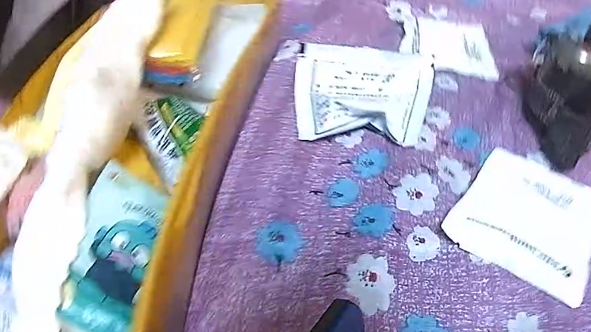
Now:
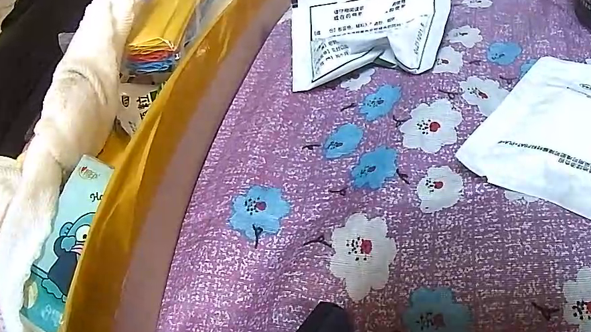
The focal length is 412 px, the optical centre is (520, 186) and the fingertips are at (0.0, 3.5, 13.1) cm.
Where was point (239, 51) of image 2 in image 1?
[250, 86]
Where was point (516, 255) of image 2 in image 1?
[478, 299]
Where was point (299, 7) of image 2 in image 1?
[305, 58]
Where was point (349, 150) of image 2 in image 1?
[349, 202]
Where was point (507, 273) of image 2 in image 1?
[472, 310]
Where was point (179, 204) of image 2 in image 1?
[202, 223]
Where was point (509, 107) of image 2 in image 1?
[474, 191]
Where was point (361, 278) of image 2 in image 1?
[369, 299]
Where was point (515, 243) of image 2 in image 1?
[478, 291]
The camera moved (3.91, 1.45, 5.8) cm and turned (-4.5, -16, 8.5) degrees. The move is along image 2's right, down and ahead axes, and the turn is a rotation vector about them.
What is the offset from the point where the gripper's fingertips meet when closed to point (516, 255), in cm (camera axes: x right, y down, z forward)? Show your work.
Same point in image 1: (478, 299)
Lens distortion: small
With the camera's turn undone = (478, 299) rotated by (4.5, 16, -8.5) degrees = (608, 263)
Shift in x = 608 − 516 = 92 px
Pixels from centre = 608 − 520 = 88 px
Depth = (focal length × move right − pixels from centre × move ahead) / shift = (412 × 3.91 − 88 × 5.8) / 92 = (1610.92 − 510.4) / 92 = 1100.52 / 92 = 12.0 cm
Right of the camera = (x − centre x) × depth / focal length = (516 − 520) × 12.0 / 412 = -0.1 cm
Down from the camera = (y − centre y) × depth / focal length = (255 − 186) × 12.0 / 412 = 2.0 cm
From the fingertips = (right, down, depth) − fingertips = (-0.1, 2.0, 12.0) − (0.0, 3.5, 13.1) = (-0.1, -1.5, -1.1) cm
Between the fingers? maybe
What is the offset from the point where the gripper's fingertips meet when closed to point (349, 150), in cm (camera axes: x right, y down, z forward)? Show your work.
Same point in image 1: (349, 202)
Lens distortion: small
With the camera's turn undone = (349, 202) rotated by (4.5, 16, -8.5) degrees = (474, 185)
Shift in x = 474 − 349 = 125 px
Pixels from centre = 474 − 520 = -46 px
Depth = (focal length × move right − pixels from centre × move ahead) / shift = (412 × 3.91 − (-46) × 5.8) / 125 = (1610.92 − (-266.8)) / 125 = 1877.72 / 125 = 15.0 cm
Right of the camera ≈ -6.7 cm
Down from the camera ≈ -1.4 cm
From the fingertips = (right, down, depth) − fingertips = (-6.7, -1.4, 15.0) − (0.0, 3.5, 13.1) = (-6.7, -4.9, 1.9) cm
Between the fingers? no
